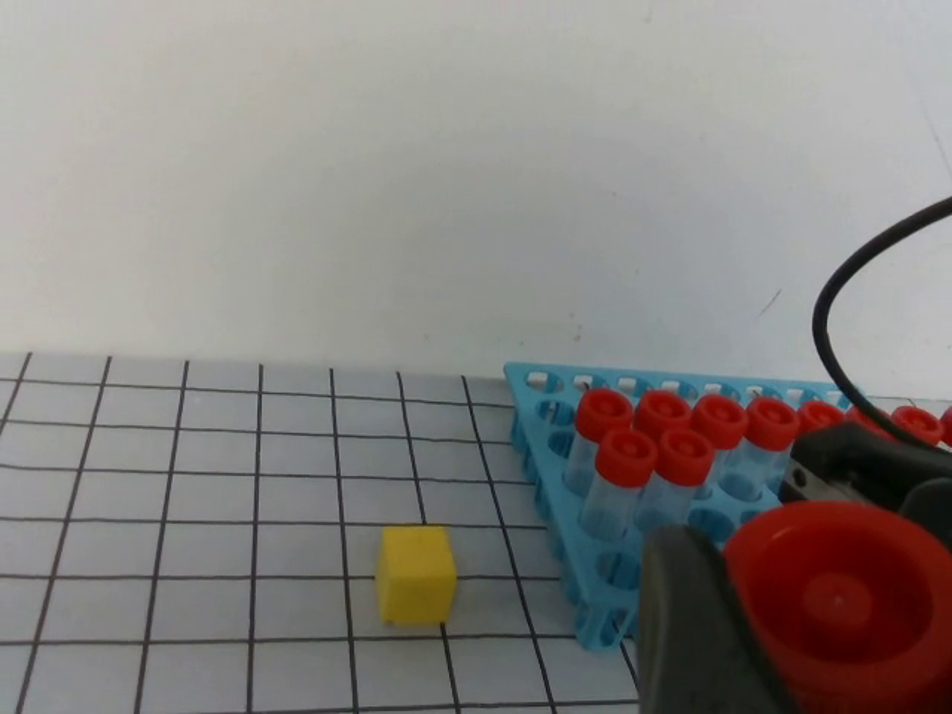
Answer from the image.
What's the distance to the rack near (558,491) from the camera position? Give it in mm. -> It's roughly 538 mm from the lens.
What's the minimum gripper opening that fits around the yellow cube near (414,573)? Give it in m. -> Approximately 0.045 m.
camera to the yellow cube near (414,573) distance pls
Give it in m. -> Its depth is about 0.479 m.
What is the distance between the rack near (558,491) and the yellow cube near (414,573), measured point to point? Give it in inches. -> roughly 4.2 in
